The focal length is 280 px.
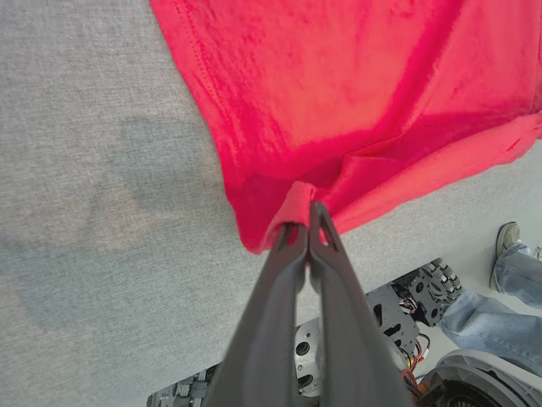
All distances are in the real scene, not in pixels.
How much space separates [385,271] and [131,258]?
22.5cm

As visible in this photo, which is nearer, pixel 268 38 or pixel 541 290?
pixel 268 38

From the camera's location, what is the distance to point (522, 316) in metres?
0.664

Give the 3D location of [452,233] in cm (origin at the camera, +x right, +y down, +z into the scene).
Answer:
(21.1, 3.5, 29.9)

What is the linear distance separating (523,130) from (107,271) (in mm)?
333

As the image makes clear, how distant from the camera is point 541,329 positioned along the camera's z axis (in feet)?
2.011

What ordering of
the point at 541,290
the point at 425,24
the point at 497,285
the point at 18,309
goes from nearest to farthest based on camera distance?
the point at 18,309, the point at 425,24, the point at 541,290, the point at 497,285

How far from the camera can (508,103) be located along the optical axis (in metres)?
0.264

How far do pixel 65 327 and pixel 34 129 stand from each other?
110mm

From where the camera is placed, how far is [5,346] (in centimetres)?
15.8

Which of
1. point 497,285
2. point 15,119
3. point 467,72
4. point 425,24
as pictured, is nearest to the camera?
point 15,119

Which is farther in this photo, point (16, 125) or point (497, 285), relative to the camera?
point (497, 285)

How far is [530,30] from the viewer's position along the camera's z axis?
0.258 m

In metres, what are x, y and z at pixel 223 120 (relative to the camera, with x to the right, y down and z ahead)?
(-0.027, -0.050, 0.165)

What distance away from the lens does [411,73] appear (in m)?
0.214

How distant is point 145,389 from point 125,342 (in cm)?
4.9

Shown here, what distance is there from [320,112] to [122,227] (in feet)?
0.471

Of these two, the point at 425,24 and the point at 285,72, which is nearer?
the point at 285,72

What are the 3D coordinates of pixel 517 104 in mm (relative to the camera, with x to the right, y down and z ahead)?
(272, -110, 268)

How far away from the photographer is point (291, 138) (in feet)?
0.613

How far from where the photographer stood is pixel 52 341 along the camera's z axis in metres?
0.167

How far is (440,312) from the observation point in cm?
61.8

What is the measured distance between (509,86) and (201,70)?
0.318 meters
